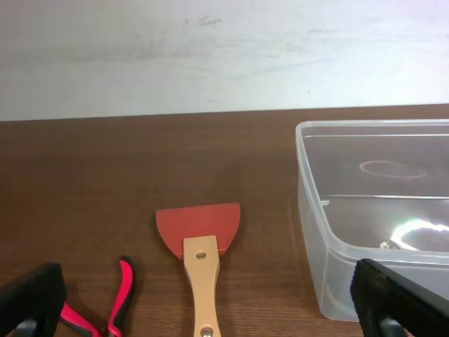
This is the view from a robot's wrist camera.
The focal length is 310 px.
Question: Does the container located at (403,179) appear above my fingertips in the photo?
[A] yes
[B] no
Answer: [A] yes

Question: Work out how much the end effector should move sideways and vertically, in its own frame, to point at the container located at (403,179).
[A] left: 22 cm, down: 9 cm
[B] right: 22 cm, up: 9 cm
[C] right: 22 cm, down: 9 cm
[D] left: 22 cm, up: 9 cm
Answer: [C] right: 22 cm, down: 9 cm

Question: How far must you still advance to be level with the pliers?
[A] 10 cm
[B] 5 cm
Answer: [A] 10 cm

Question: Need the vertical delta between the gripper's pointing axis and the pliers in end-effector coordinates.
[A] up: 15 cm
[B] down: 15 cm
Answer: [B] down: 15 cm

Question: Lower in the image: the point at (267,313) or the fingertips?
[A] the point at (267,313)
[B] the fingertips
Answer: [A] the point at (267,313)

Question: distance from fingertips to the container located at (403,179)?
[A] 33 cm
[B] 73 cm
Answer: [A] 33 cm

